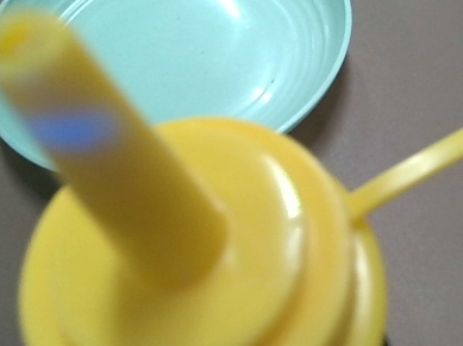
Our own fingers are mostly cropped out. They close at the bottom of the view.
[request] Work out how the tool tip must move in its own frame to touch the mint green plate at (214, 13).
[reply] It's 3.7 centimeters left, 13.6 centimeters up and 13.1 centimeters forward in the gripper's frame.
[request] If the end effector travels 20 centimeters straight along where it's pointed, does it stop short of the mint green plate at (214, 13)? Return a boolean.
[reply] false
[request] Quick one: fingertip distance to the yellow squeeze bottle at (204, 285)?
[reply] Estimated at 12.4 centimeters.
